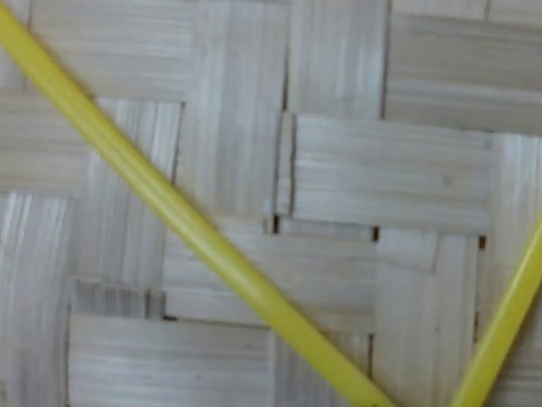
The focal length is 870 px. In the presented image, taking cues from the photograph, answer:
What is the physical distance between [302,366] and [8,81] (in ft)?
0.169

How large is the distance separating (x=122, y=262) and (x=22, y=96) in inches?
0.96

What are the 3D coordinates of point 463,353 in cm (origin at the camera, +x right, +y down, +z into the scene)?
(2.4, 1.9, 10.8)

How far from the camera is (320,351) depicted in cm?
10.9

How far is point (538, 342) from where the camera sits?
0.108m

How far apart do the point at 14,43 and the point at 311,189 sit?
0.134 feet

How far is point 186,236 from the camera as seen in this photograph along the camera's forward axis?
0.111 meters

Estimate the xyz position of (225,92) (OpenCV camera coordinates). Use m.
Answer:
(-0.005, -0.014, 0.112)

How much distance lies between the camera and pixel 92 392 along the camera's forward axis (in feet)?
0.379

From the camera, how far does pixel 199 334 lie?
11.3cm

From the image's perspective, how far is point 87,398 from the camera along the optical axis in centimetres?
11.6

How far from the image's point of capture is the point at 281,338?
11.1 cm

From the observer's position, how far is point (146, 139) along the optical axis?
0.114m

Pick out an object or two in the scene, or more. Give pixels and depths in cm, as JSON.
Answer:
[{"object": "lid", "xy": [388, 174], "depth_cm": 11.0}]
